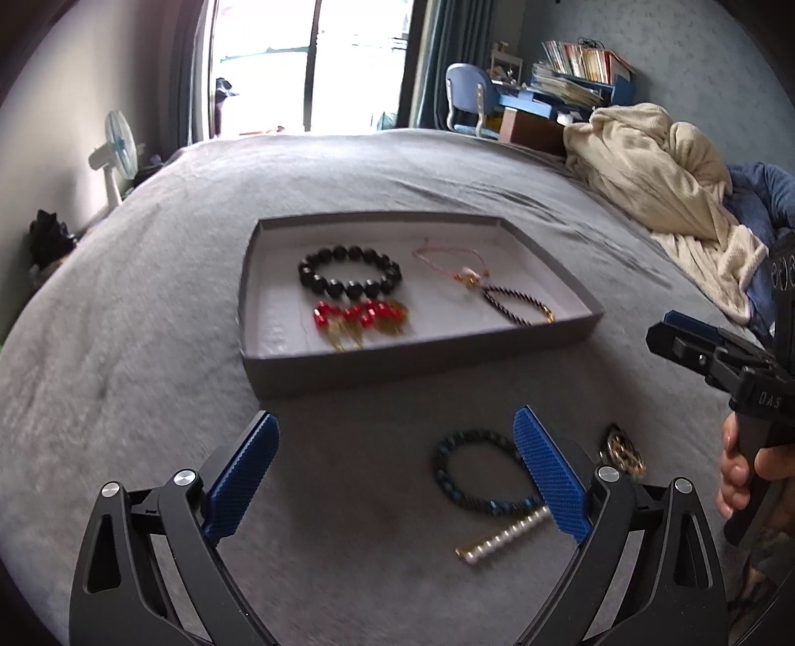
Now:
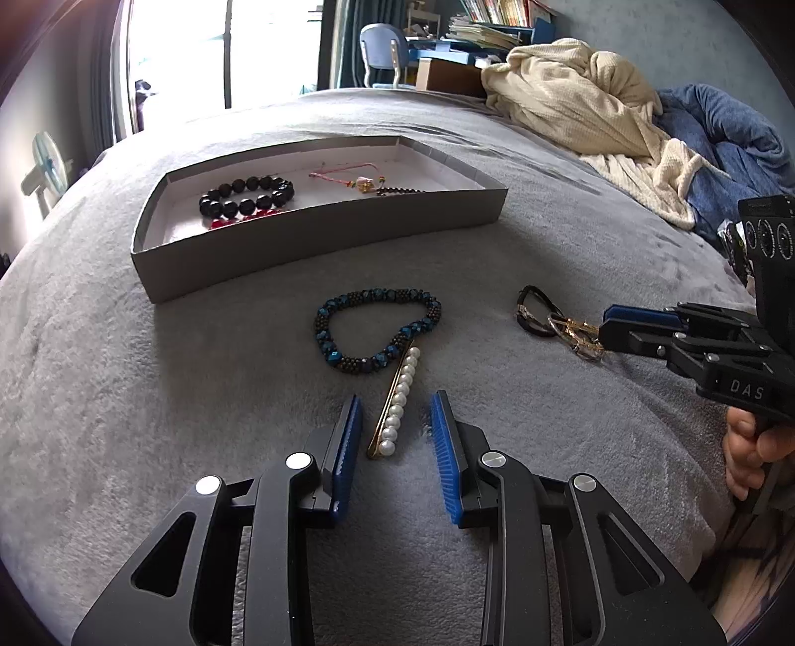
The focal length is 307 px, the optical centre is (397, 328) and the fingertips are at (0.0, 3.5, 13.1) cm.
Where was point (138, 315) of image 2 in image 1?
[240, 407]
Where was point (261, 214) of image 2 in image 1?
[373, 312]
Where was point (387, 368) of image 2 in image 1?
[503, 518]
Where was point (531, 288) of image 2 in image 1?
[614, 426]
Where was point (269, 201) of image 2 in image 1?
[378, 288]
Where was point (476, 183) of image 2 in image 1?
[576, 297]
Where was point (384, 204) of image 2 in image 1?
[500, 336]
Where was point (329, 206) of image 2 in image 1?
[453, 338]
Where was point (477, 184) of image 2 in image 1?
[578, 299]
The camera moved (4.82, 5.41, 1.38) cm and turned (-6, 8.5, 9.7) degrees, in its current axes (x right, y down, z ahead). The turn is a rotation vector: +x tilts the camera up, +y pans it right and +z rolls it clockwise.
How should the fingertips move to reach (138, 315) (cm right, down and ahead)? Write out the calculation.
Match in image 1: (240, 407)
Lens distortion: too large to triangulate
Depth ≈ 13.5 cm
Right of the camera ≈ -15.6 cm
Down from the camera ≈ -0.8 cm
From the fingertips = (right, down, depth) - fingertips = (-15.6, -0.8, 13.5) - (0.0, 3.5, 13.1) = (-15.6, -4.3, 0.4) cm
Would the fingertips close on that exact spot? no
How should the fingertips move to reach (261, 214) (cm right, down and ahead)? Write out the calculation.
Match in image 1: (373, 312)
Lens distortion: too large to triangulate
Depth ≈ 20.8 cm
Right of the camera ≈ -10.5 cm
Down from the camera ≈ -8.8 cm
From the fingertips = (right, down, depth) - fingertips = (-10.5, -8.8, 20.8) - (0.0, 3.5, 13.1) = (-10.5, -12.3, 7.7) cm
Would the fingertips close on that exact spot? no
